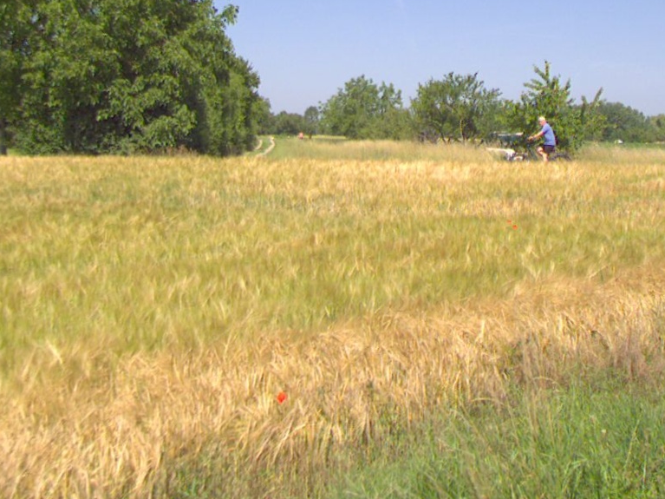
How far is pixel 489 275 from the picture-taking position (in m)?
8.58

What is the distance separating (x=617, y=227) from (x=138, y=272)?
6.78m

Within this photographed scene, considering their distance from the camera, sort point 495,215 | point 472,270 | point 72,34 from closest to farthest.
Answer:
1. point 472,270
2. point 495,215
3. point 72,34

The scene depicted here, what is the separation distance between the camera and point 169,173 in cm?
2083

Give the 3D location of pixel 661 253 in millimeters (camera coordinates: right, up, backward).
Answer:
(3516, -36, -9268)

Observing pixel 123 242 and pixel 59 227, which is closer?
pixel 123 242

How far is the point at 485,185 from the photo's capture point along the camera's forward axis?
18024 mm

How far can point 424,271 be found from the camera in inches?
361

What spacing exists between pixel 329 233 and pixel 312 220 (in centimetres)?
237

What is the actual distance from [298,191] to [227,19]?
1386cm

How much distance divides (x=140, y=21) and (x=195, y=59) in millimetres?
2569

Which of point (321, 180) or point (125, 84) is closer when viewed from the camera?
point (321, 180)

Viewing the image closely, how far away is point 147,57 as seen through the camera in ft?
91.4

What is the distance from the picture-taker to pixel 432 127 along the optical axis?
5755cm

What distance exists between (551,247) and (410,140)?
50.7 m

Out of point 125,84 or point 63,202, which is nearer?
point 63,202

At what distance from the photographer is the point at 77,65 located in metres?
26.2

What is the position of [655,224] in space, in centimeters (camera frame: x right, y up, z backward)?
(465, 35, -1241)

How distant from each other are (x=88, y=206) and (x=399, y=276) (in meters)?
8.09

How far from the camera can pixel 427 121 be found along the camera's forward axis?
193 ft

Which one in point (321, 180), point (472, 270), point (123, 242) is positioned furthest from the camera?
point (321, 180)

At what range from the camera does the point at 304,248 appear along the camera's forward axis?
11.2 metres

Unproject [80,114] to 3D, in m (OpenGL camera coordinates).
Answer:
(-8.34, 4.29, -28.20)
